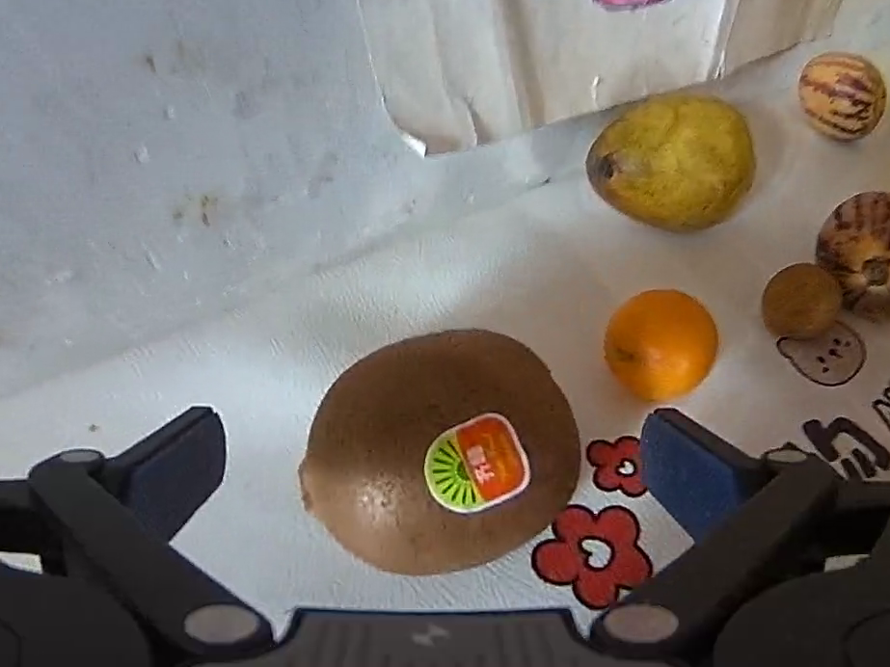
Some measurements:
<question>Find the true width of the brown kiwi at column 384, row 416. No need to be exact.</question>
<answer>Close to 6 cm.</answer>
<question>How wide should I open the fingers to get around the green-and-orange sticker? No need to be exact.</question>
<answer>About 2 cm, judging by the image.</answer>
<question>Distance of the brown kiwi at column 384, row 416 relative to the green-and-orange sticker at column 474, row 465? No need to be exact.</question>
<answer>Estimated: 2 cm.</answer>
